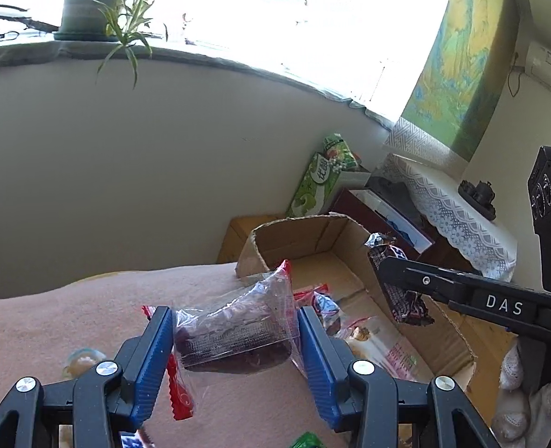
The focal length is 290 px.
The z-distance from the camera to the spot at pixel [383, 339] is 23 cm.
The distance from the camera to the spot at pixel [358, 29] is 155 cm.
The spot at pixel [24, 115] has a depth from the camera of 34 cm.
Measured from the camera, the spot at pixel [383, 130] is 102 cm away.
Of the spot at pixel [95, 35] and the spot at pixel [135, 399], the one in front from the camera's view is the spot at pixel [135, 399].
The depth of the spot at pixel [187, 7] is 97 cm.
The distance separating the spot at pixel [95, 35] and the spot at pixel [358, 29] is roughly 178 cm.
